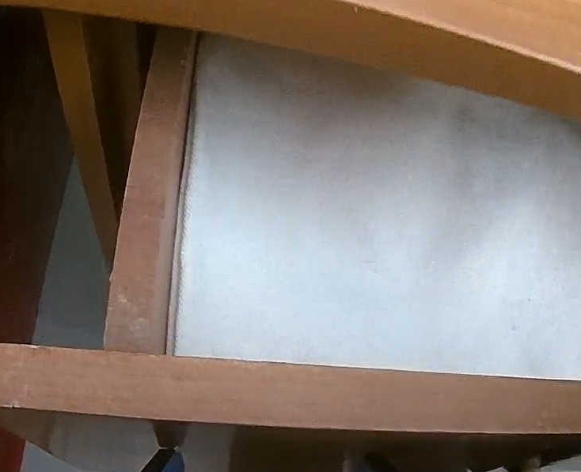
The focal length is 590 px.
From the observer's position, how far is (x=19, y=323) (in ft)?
1.58

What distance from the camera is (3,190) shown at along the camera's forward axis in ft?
1.33

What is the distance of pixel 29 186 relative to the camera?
47.2 cm

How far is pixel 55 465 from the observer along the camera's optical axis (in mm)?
478

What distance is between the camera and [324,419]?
4.22 inches

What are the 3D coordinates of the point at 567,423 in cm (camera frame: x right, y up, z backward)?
(5.9, -3.7, -10.9)

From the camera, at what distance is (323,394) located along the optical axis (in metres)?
0.11

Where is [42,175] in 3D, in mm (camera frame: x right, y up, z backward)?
(-226, 62, -508)

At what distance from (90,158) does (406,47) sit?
0.17m

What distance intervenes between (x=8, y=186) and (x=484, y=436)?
0.41 metres

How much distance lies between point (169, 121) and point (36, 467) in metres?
0.42

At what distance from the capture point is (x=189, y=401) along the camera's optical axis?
106mm

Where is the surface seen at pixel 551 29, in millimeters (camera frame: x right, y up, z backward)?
(73, 61, -148)

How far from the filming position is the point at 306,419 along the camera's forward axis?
107 millimetres

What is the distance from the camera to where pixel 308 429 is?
107mm
